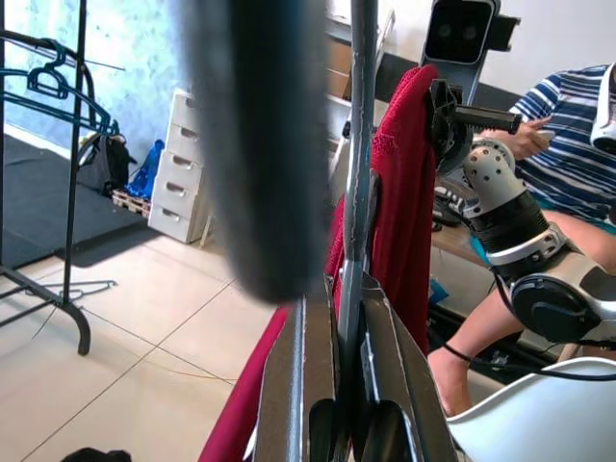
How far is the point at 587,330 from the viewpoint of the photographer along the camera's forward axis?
328 mm

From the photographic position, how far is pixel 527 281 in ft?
1.146

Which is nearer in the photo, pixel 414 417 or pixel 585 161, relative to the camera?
pixel 414 417

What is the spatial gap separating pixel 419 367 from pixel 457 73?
27.4 cm

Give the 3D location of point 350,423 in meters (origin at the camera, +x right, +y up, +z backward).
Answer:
(0.007, -0.036, -0.071)

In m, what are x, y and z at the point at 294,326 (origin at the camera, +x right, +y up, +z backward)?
(-0.004, -0.020, -0.078)

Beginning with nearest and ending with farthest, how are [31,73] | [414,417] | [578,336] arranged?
[414,417] < [578,336] < [31,73]

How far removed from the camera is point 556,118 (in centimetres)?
100.3

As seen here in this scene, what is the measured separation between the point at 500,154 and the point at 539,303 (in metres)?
0.137

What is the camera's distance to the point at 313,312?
3.16 inches

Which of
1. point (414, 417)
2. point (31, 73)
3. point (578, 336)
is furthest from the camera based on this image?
point (31, 73)

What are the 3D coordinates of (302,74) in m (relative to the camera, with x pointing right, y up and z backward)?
(-0.002, 0.028, -0.070)

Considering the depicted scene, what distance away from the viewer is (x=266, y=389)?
68 millimetres

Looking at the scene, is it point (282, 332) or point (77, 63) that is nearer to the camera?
point (282, 332)

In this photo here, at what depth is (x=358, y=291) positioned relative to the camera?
8.3 cm

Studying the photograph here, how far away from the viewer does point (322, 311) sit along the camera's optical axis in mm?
81

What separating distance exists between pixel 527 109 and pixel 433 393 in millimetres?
1187

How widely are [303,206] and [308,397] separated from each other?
3.4 centimetres

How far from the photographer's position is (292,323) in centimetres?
7.9

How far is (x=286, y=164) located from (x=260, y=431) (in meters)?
0.046

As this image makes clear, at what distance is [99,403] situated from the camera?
103.0cm

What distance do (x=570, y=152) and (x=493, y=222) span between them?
81.1cm
